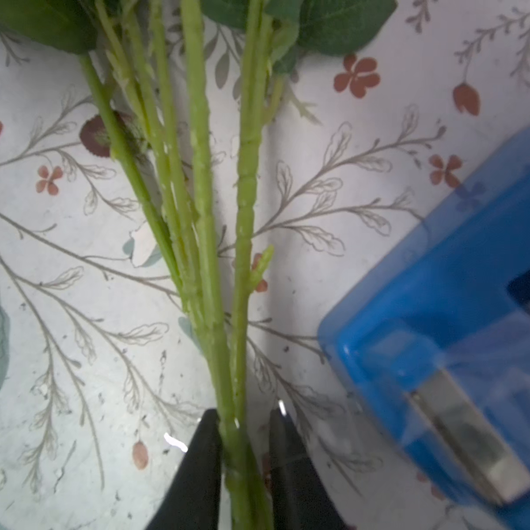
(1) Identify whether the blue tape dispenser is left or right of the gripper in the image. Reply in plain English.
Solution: To center on the blue tape dispenser, the arm must translate right.
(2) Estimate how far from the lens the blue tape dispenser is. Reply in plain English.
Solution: Looking through the camera, the blue tape dispenser is about 72 mm away.
